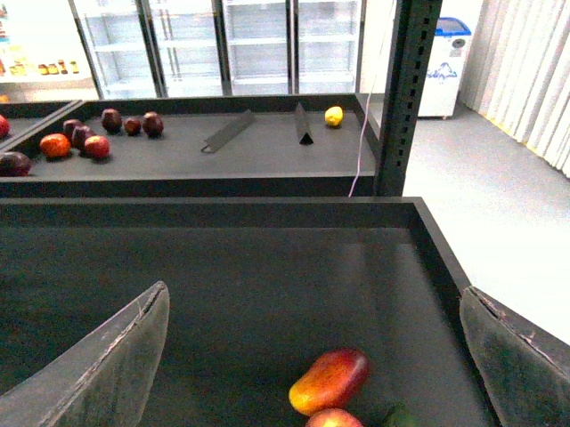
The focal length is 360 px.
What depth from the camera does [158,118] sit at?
1324 millimetres

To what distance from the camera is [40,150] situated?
4.020 ft

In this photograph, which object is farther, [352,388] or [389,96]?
[389,96]

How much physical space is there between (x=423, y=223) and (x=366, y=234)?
124mm

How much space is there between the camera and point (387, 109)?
0.715m

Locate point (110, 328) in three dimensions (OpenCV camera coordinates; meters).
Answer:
(-0.038, 0.024, 0.078)

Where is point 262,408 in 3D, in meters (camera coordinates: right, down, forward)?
(-0.030, 0.252, 0.465)

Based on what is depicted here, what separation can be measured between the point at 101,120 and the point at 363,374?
148.8cm

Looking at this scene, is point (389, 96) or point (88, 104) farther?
point (88, 104)

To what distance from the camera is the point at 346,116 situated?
1.465 metres

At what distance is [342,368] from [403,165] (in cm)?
48.2

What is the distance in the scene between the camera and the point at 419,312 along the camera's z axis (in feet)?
2.025

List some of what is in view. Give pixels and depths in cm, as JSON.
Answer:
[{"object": "mango", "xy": [330, 380], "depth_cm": 45.6}]

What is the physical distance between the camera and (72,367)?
0.067 meters

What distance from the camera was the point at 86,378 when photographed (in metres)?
0.065

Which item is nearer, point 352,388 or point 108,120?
point 352,388

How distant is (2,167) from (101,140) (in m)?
0.282

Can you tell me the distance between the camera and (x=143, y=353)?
0.275ft
